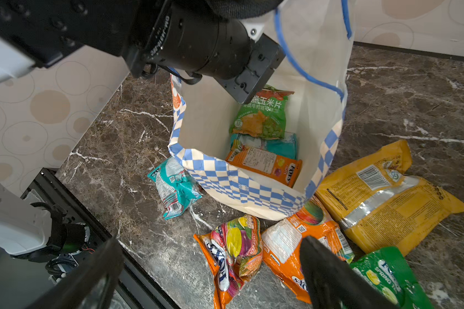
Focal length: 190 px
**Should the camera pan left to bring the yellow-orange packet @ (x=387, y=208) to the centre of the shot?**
no

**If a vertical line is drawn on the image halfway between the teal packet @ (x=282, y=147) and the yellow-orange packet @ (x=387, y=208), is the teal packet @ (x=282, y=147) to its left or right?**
left

